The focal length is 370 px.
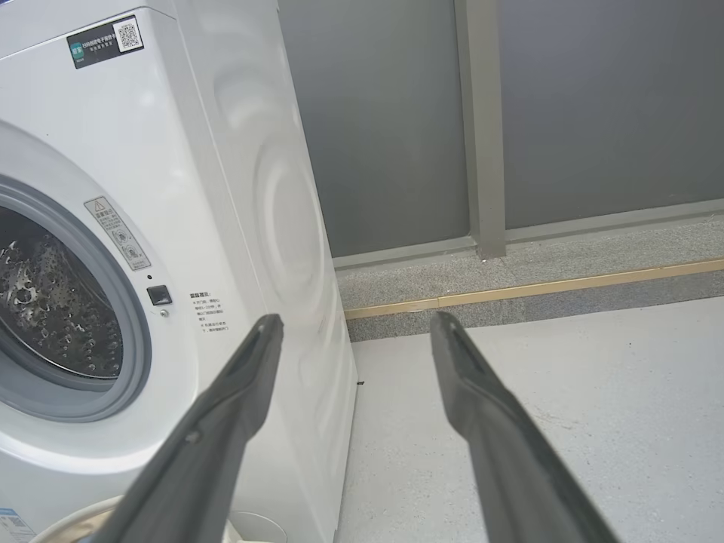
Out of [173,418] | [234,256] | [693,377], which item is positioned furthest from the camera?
[693,377]

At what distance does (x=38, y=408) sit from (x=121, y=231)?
344 mm

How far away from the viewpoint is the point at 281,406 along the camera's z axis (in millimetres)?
458

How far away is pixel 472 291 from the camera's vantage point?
3.707ft

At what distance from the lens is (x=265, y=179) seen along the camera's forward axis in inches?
20.83

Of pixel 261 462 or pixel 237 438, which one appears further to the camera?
pixel 261 462

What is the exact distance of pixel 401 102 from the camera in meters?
1.25

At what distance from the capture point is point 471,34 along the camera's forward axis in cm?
112.9

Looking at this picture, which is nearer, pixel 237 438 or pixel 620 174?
pixel 237 438

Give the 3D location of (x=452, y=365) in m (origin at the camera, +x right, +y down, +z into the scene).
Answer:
(0.023, 0.023, 0.092)

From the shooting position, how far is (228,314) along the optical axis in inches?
16.00

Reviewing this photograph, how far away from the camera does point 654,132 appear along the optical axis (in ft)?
4.18

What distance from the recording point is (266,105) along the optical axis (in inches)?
22.83

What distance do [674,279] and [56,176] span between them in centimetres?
139.5

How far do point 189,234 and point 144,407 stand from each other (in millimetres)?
283

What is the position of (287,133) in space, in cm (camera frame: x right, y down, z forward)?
(-12.9, -23.9, 66.5)

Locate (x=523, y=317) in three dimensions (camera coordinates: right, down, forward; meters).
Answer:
(0.489, 0.138, 1.129)

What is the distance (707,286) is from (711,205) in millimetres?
461

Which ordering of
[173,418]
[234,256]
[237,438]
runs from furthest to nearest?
[173,418] > [234,256] > [237,438]

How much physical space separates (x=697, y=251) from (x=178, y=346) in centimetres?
139.3

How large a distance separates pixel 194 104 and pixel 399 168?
3.374 feet

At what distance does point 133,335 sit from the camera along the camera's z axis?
0.45 metres

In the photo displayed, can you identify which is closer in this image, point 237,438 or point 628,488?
point 237,438
